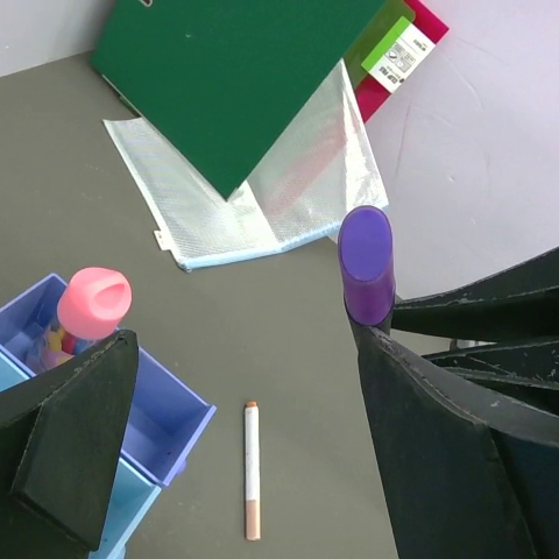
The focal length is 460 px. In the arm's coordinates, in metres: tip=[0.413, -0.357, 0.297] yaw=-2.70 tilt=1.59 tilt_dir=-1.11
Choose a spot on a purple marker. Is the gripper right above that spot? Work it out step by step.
Purple marker: at (365, 241)
Going straight down, the gripper lands at: (76, 523)
Offset right in the image ~ 0.015 m
Offset up in the image ~ 0.011 m
Image right, in the arm's axes = (cos(yaw), sin(yaw)) = (cos(-2.70), sin(-2.70)) = (-0.904, -0.427)
Image up, in the arm's axes = (-sin(yaw), cos(yaw)) = (0.427, -0.904)
Move = offset right * image right + offset up * image up = 0.015 * (-0.904, -0.427) + 0.011 * (0.427, -0.904) = (-0.009, -0.016) m
Target = tip + move = (0.413, -0.357) + (-0.009, -0.016) = (0.404, -0.373) m
Distance to move = sqrt((-0.009)**2 + (-0.016)**2) = 0.018 m
Lined up (within 0.02 m)? 0.018 < 0.02, so yes
